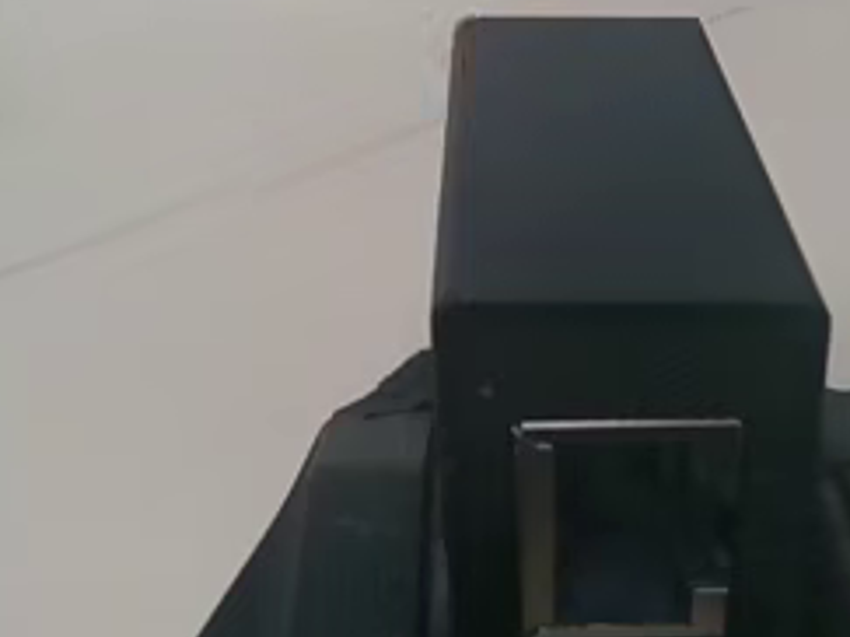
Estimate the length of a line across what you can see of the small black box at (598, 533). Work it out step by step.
Physical size ≈ 1.9 cm
Edges: (445, 533), (809, 533)
Size in pixels = 809 - 445 = 364 px
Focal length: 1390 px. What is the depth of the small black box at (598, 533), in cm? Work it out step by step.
Depth = focal length · physical size / size in pixels = 1390 · 1.9 / 364 = 7.3 cm
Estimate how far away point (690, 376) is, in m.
0.069
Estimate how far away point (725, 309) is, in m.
0.068
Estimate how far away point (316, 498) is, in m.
0.076
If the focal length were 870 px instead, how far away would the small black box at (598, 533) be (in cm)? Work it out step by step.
Depth = focal length · physical size / size in pixels = 870 · 1.9 / 364 = 4.5 cm
